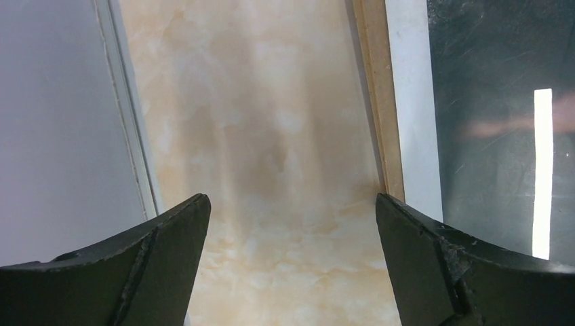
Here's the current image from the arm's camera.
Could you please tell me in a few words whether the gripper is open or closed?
The gripper is open.
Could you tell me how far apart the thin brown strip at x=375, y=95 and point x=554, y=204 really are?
About 9.3 centimetres, straight-line.
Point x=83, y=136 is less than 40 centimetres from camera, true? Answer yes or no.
yes
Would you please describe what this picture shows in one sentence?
Two dark gripper fingers reach in over a beige marbled surface, with a plain grey panel on the left and a brown strip, a pale strip and a dark glossy surface with a white line on the right.
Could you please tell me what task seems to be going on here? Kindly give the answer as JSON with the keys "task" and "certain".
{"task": "unclear; the gripper is over a beige marbled surface near a brown strip, possibly about to pick something up", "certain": false}
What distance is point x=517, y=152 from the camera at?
Approximately 12.8 centimetres.
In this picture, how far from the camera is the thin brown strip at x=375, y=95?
It's roughly 14.0 centimetres from the lens.
